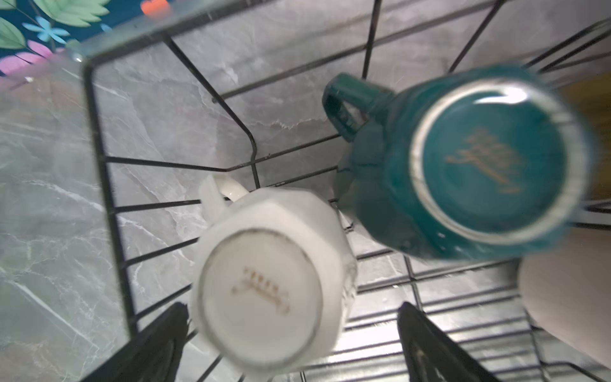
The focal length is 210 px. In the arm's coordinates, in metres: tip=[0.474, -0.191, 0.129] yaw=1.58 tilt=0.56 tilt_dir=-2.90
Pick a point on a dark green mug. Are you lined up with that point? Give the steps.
Dark green mug: at (463, 175)
Going straight down, the gripper lands at: (291, 316)
Error right in the image ≈ 0.056 m
Error up in the image ≈ 0.052 m
Image right, in the arm's axes = (cos(yaw), sin(yaw)) = (cos(1.58), sin(1.58)) = (-0.009, 1.000)
Image up, in the arm's axes = (-sin(yaw), cos(yaw)) = (-1.000, -0.009)
Move = error right × image right + error up × image up = 0.056 × (-0.009, 1.000) + 0.052 × (-1.000, -0.009) = (-0.053, 0.056) m
New position = tip + move = (0.474, -0.191) + (-0.053, 0.056) = (0.421, -0.135) m
Length of the move = √((-0.053)² + 0.056²) = 0.077 m
Lined up (within 0.02 m)? 0.077 ≥ 0.02, so no
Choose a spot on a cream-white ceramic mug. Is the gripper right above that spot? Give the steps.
Cream-white ceramic mug: at (274, 289)
Going straight down, the gripper lands at: (291, 316)
Error right in the image ≈ -0.003 m
Error up in the image ≈ 0.017 m
Image right, in the arm's axes = (cos(yaw), sin(yaw)) = (cos(1.58), sin(1.58)) = (-0.009, 1.000)
Image up, in the arm's axes = (-sin(yaw), cos(yaw)) = (-1.000, -0.009)
Move = error right × image right + error up × image up = -0.003 × (-0.009, 1.000) + 0.017 × (-1.000, -0.009) = (-0.017, -0.003) m
New position = tip + move = (0.474, -0.191) + (-0.017, -0.003) = (0.457, -0.194) m
Length of the move = √((-0.017)² + (-0.003)²) = 0.017 m
Lined up (within 0.02 m)? 0.017 < 0.02, so yes
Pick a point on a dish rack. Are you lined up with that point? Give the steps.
Dish rack: at (542, 370)
Going straight down, the gripper lands at: (291, 316)
Error right in the image ≈ 0.196 m
Error up in the image ≈ -0.083 m
Image right, in the arm's axes = (cos(yaw), sin(yaw)) = (cos(1.58), sin(1.58)) = (-0.009, 1.000)
Image up, in the arm's axes = (-sin(yaw), cos(yaw)) = (-1.000, -0.009)
Move = error right × image right + error up × image up = 0.196 × (-0.009, 1.000) + (-0.083) × (-1.000, -0.009) = (0.081, 0.197) m
New position = tip + move = (0.474, -0.191) + (0.081, 0.197) = (0.555, 0.006) m
Length of the move = √(0.081² + 0.197²) = 0.213 m
Lined up (within 0.02 m)? 0.213 ≥ 0.02, so no
